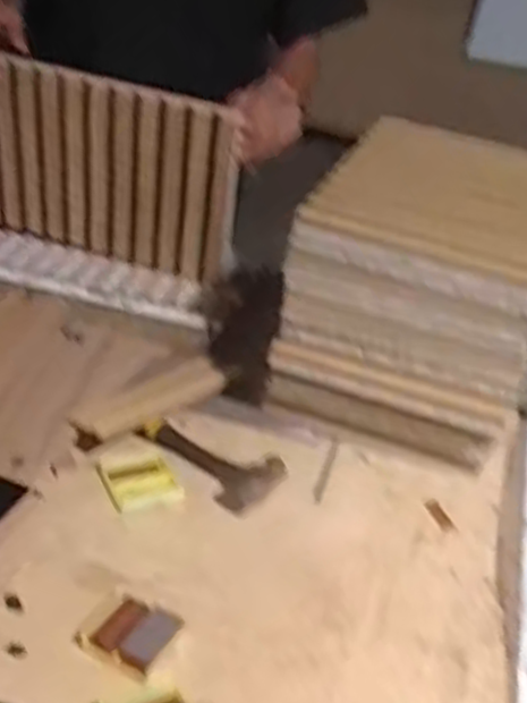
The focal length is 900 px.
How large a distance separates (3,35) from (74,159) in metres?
0.163

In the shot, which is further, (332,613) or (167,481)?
(167,481)

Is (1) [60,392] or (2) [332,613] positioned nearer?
(2) [332,613]

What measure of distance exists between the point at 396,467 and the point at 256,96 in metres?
0.455

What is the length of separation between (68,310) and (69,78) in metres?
0.272

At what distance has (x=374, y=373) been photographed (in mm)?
879

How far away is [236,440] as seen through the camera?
934mm

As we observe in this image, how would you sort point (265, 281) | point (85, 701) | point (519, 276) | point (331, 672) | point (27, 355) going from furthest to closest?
point (265, 281)
point (27, 355)
point (519, 276)
point (331, 672)
point (85, 701)

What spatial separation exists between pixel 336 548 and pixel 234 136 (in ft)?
1.582

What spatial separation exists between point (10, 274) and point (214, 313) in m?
0.255

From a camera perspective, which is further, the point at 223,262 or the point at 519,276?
the point at 223,262

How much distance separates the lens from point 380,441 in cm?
94.7

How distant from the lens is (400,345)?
33.88 inches

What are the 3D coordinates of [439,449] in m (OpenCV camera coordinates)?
(0.178, 0.101, 0.929)

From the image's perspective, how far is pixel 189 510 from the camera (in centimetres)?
84.1

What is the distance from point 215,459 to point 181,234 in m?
0.369

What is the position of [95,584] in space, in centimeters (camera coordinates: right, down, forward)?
(-14.3, 19.9, 74.8)

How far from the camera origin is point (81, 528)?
79.6cm

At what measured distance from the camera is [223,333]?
1.095 metres

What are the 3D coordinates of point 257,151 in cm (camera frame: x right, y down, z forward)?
(-0.8, -23.0, 105.2)

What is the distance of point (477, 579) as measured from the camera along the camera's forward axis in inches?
31.97

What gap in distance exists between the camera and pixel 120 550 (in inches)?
31.09

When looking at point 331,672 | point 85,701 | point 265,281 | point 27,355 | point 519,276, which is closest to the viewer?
point 85,701
